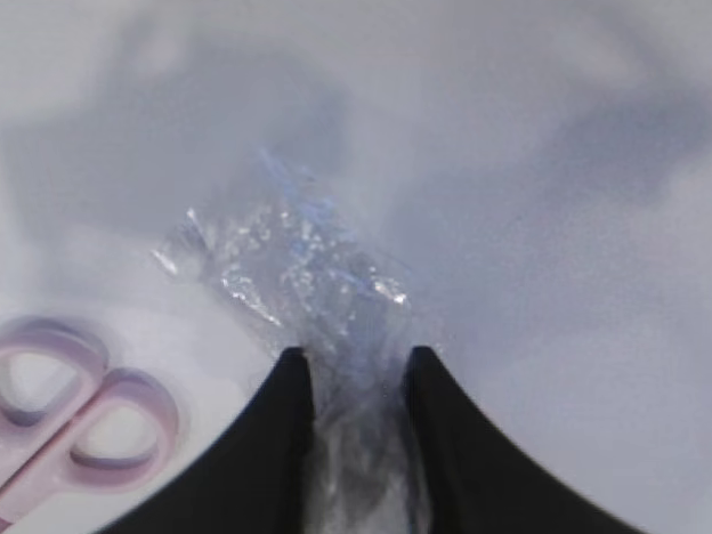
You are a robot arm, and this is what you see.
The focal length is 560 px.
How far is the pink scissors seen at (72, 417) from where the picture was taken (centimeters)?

~14.5cm.

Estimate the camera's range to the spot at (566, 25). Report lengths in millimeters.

~121mm.

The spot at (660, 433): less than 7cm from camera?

No.

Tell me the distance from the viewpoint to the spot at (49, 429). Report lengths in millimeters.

~145mm.

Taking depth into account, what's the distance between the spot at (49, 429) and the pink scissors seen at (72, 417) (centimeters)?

~0.6cm.

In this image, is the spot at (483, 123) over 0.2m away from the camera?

No.

